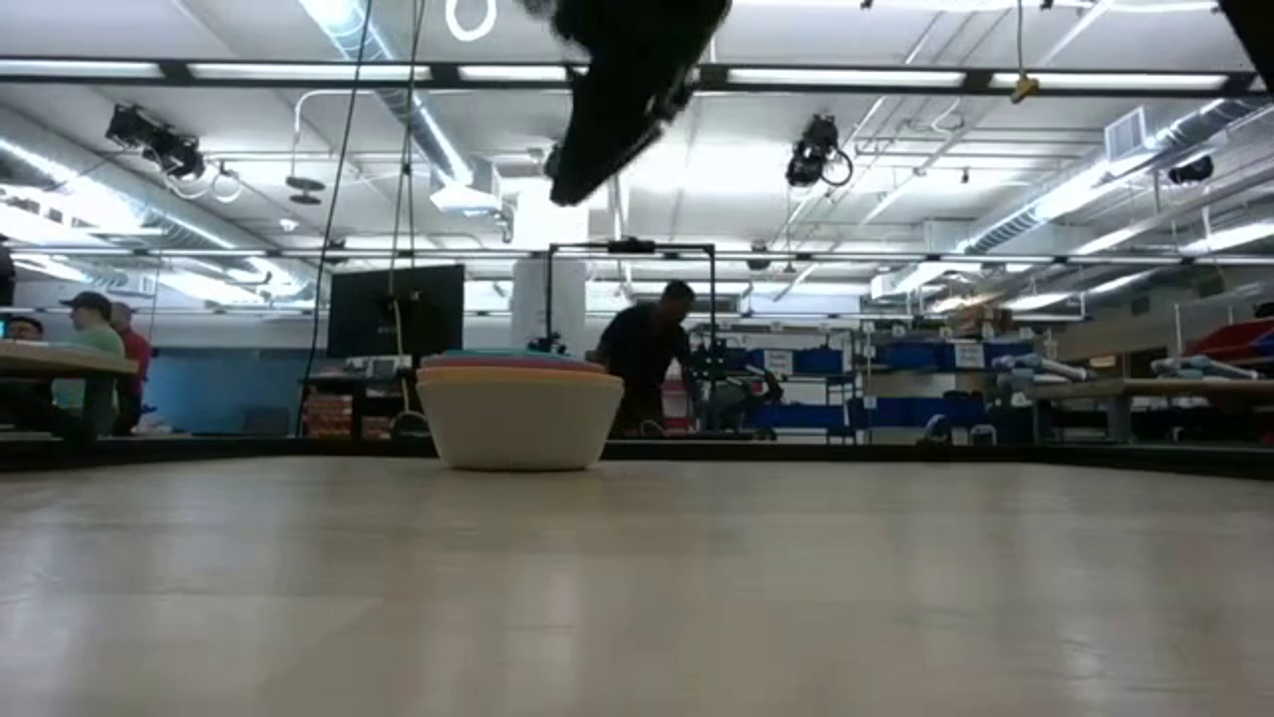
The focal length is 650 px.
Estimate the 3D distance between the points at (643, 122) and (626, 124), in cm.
1.1
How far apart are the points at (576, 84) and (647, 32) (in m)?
0.070
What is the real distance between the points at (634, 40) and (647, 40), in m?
0.006
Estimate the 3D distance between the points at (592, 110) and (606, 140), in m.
0.017
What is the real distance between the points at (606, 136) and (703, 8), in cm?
8.4
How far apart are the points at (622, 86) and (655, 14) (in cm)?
4.7
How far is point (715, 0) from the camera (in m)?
0.346
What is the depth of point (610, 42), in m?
0.292
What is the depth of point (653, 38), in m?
0.290
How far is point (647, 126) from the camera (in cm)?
34.9
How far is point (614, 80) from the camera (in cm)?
33.6
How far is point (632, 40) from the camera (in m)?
0.291
